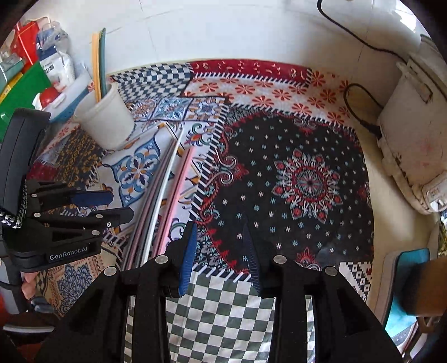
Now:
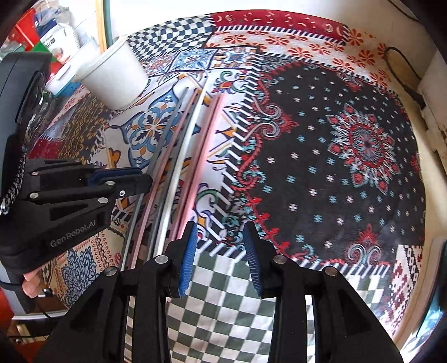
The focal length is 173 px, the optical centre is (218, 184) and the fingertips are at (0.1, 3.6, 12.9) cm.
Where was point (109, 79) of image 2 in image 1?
[103, 126]
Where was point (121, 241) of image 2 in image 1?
[114, 259]
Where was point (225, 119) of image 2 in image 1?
[193, 168]
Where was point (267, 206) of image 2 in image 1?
[220, 235]
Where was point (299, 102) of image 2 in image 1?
[253, 152]
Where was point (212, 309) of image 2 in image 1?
[193, 323]
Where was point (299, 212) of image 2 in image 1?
[244, 239]
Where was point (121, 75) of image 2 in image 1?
[113, 123]
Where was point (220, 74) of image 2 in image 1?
[192, 126]
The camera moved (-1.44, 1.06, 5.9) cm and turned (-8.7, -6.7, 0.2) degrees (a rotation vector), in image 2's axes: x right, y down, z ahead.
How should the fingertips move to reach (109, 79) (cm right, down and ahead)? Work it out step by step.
Same point in image 1: (103, 126)
Lens distortion: too large to triangulate
Depth by eye ≈ 15.8 cm
Right of the camera ≈ -14.1 cm
Down from the camera ≈ -13.6 cm
Offset = (right, down, depth) - fingertips = (-14.1, -13.6, 15.8) - (0.1, 3.6, 12.9) = (-14.2, -17.2, 2.9) cm
Would the fingertips close on that exact spot? no
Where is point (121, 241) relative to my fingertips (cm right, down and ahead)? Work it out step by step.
Same point in image 1: (114, 259)
Lens distortion: too large to triangulate
Depth by eye ≈ 15.1 cm
Right of the camera ≈ -10.0 cm
Down from the camera ≈ 5.9 cm
Offset = (right, down, depth) - fingertips = (-10.0, 5.9, 15.1) - (0.1, 3.6, 12.9) = (-10.1, 2.3, 2.2) cm
Would the fingertips close on that exact spot? no
